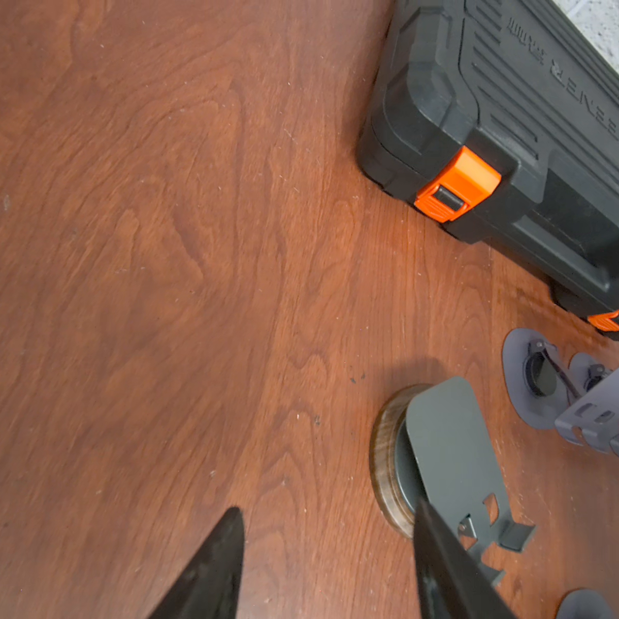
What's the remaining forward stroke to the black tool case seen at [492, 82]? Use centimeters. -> Ignoring sideways offset, the black tool case seen at [492, 82] is ahead of the fingertips along the gripper's pointing direction by 23.4 centimeters.
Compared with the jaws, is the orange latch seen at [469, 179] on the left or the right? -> For alignment with the orange latch seen at [469, 179], the direction of travel is right.
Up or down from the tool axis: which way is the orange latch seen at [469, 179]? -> To aim directly at the orange latch seen at [469, 179], the end effector must shift, in its own frame, up.
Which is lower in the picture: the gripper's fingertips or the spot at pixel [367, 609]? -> The spot at pixel [367, 609] is lower in the picture.
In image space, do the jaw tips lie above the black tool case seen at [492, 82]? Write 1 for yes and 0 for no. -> 0.
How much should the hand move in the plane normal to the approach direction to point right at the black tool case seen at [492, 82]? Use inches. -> The in-plane displacement from the gripper axis to the black tool case seen at [492, 82] amounts to 4.6 inches to the right and 4.6 inches up.
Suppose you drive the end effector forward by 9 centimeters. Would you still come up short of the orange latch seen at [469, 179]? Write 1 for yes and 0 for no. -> 1
